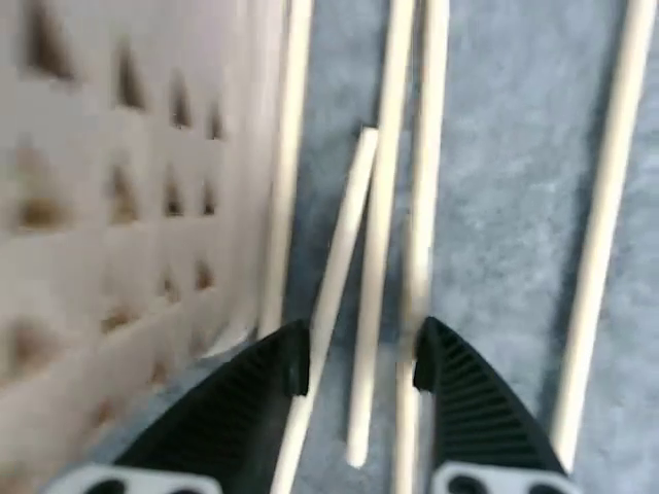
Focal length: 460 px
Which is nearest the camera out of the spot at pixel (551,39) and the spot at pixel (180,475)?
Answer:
The spot at pixel (180,475)
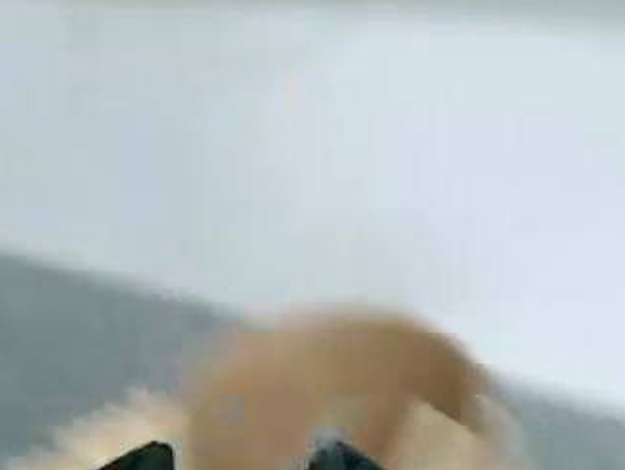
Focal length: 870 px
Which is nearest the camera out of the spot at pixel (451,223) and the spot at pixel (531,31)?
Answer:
The spot at pixel (531,31)
